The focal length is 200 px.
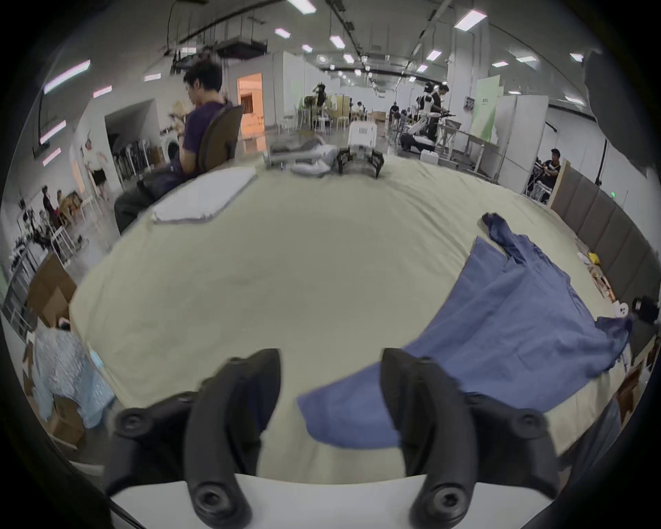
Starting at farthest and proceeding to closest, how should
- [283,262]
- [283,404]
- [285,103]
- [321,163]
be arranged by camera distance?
[285,103] → [321,163] → [283,262] → [283,404]

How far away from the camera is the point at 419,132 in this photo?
3.001 metres

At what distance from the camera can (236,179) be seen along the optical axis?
0.535 m

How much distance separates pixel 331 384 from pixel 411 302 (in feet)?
0.524

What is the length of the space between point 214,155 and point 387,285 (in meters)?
0.921

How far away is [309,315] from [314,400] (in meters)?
0.105

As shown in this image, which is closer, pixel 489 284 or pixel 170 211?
pixel 489 284

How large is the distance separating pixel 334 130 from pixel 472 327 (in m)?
6.069

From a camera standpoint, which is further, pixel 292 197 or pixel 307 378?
pixel 292 197

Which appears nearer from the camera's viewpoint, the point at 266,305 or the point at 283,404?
the point at 283,404

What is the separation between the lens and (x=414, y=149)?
3050 millimetres

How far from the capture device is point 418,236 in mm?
386

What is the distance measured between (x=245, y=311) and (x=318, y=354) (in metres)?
0.113

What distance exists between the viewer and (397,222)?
0.421m

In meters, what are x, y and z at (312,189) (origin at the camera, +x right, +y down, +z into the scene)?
(-0.053, -0.214, 0.521)

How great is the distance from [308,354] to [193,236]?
1.142 feet

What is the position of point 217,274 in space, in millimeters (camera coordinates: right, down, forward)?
(-184, 15, 282)

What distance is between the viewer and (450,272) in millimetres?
312

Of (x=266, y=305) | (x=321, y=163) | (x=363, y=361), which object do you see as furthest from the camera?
(x=321, y=163)

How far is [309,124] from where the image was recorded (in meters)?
4.755

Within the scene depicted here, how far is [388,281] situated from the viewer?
0.290 metres

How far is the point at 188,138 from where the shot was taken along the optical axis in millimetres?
570

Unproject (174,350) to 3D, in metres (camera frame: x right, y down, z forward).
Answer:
(-0.205, 0.112, 0.186)
